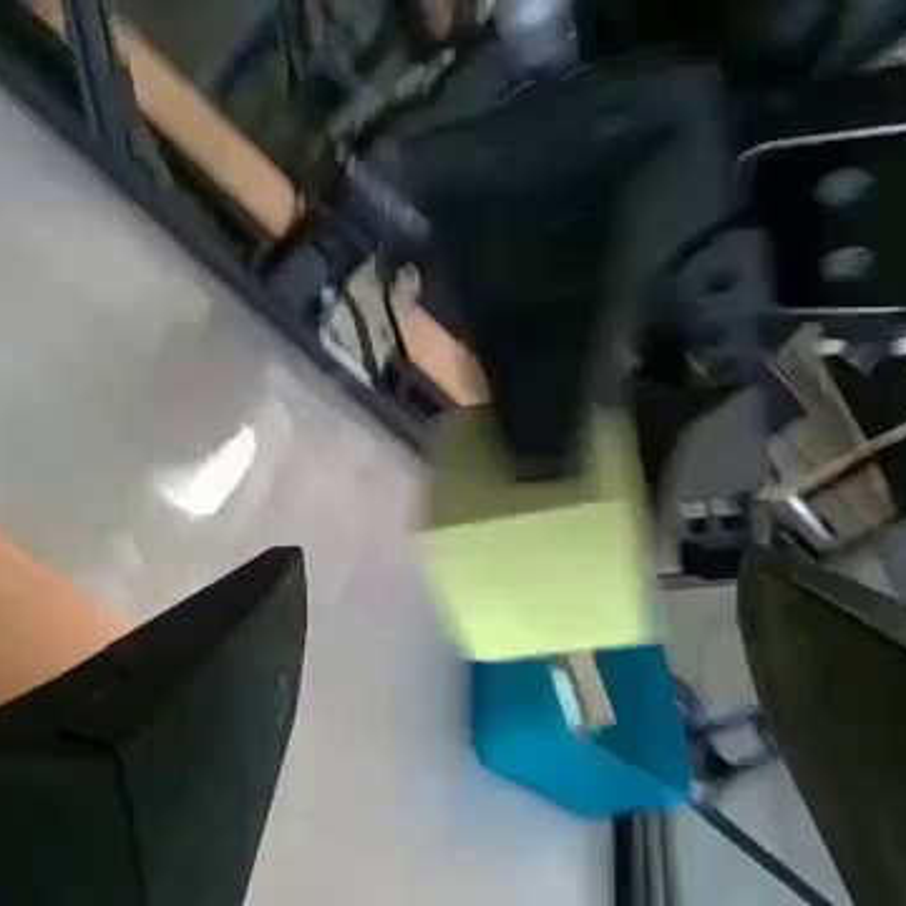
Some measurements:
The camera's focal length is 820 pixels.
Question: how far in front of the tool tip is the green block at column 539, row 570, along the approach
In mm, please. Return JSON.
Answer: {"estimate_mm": 9}

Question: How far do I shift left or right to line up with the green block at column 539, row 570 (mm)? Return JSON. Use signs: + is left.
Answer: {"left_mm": -5}

